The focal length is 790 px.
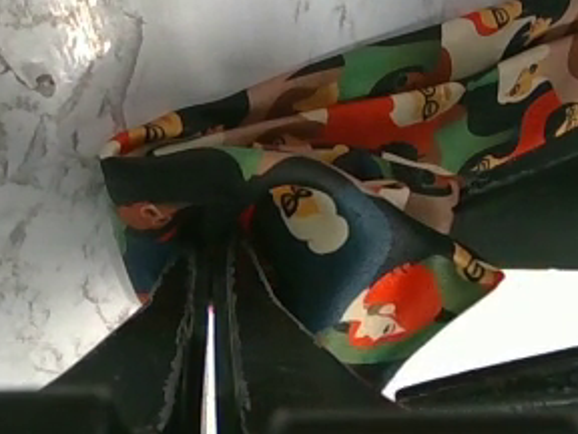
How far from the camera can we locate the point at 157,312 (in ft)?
0.341

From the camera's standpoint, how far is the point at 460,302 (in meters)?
0.141

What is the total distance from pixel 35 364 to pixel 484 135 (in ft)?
0.354

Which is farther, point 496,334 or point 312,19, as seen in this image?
point 496,334

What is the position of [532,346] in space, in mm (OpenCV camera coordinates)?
(82, 43, 278)

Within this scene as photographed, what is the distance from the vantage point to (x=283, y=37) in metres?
0.145

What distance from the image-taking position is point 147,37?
0.128m

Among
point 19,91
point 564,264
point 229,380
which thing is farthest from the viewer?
point 564,264

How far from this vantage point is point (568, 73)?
0.188 m

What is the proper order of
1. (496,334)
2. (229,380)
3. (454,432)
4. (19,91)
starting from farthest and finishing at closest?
(496,334) > (19,91) > (229,380) > (454,432)

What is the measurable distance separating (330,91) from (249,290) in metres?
0.055

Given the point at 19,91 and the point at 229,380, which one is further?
the point at 19,91

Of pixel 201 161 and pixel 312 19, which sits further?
pixel 312 19

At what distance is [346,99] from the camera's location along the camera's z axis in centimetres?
15.8

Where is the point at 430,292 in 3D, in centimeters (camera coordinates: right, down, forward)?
(2.4, 1.2, 13.7)

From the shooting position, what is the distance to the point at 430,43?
0.162 metres

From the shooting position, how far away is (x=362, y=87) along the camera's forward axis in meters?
0.158

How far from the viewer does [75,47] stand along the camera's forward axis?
121 mm

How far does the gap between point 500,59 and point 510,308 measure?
0.334ft

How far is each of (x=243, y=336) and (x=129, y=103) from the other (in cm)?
5.4

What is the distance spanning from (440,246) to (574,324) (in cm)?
17.6

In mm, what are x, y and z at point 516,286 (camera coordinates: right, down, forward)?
(69, 21, 249)
